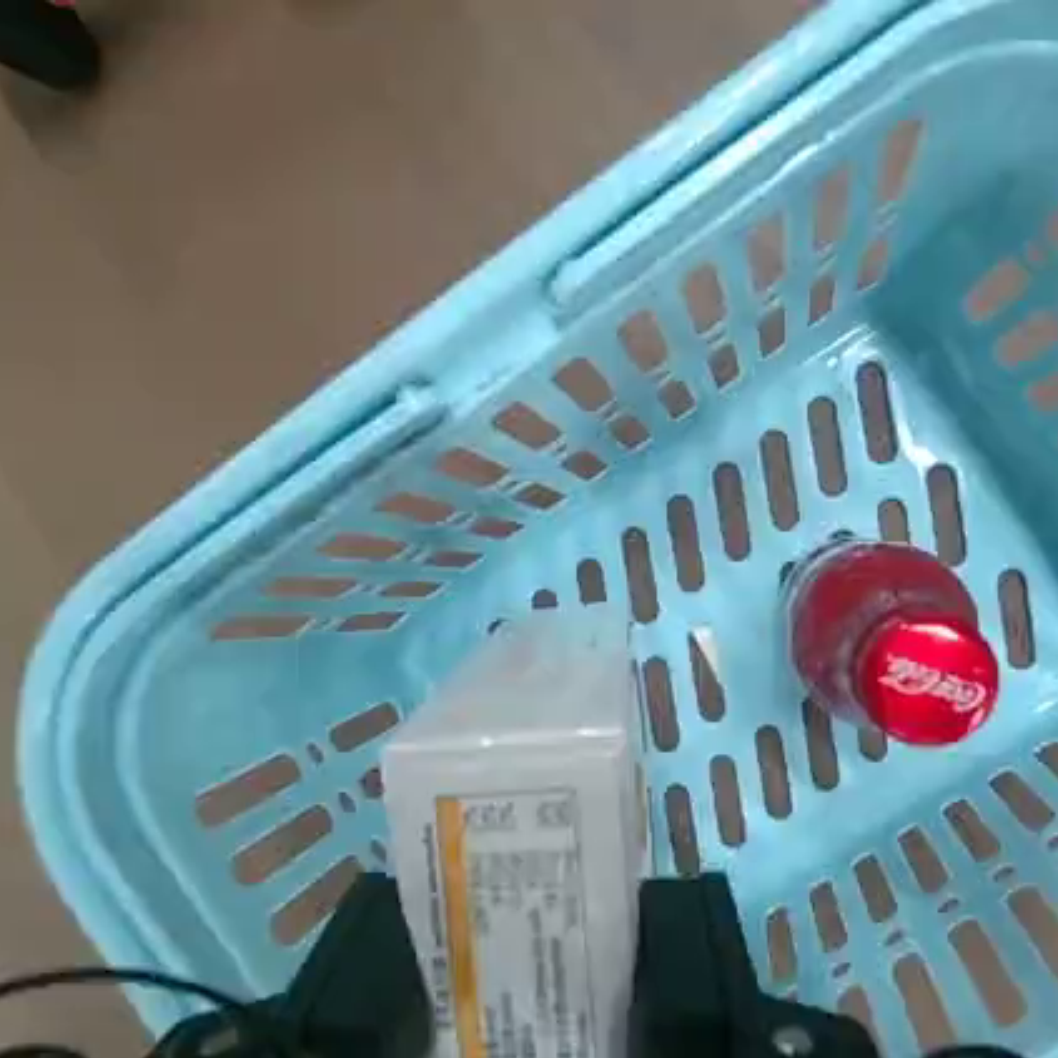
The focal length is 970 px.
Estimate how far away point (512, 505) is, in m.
0.335
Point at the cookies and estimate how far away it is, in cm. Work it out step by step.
Pixel: (517, 853)
Edge pixels: (404, 915), (634, 904)
Size in pixels = √((634 − 404)² + (915 − 904)²) = 230 px
Actual size ≈ 3.0 cm
Distance = focal length × actual size / size in pixels = 970 × 3.0 / 230 = 12.7 cm
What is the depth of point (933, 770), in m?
0.373
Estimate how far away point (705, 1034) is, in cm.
10.9
